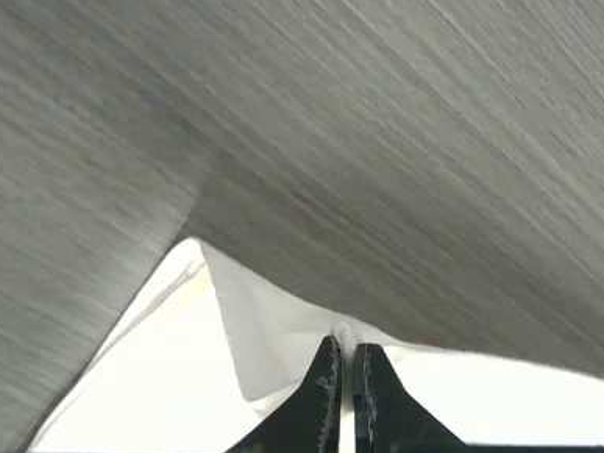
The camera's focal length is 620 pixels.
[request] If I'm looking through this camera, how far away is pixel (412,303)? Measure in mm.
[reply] 286 mm
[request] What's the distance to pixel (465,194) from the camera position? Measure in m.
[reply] 0.279 m
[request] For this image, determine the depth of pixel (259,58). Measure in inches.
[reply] 9.5 in
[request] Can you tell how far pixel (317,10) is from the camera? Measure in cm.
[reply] 24.2 cm
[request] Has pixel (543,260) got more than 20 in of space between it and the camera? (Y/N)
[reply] N
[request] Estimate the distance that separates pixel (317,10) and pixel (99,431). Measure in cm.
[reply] 19.3 cm
